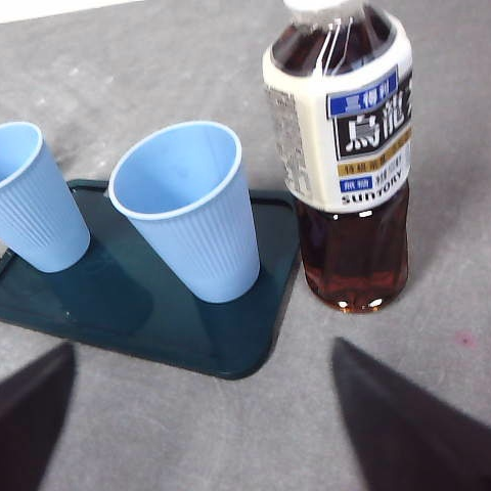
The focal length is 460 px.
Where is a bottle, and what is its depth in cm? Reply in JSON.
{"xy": [338, 69], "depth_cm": 17.6}
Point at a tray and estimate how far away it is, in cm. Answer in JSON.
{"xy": [119, 301], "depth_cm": 35.5}
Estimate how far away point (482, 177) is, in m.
0.333
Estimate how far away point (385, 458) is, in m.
0.092
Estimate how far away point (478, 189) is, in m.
0.328
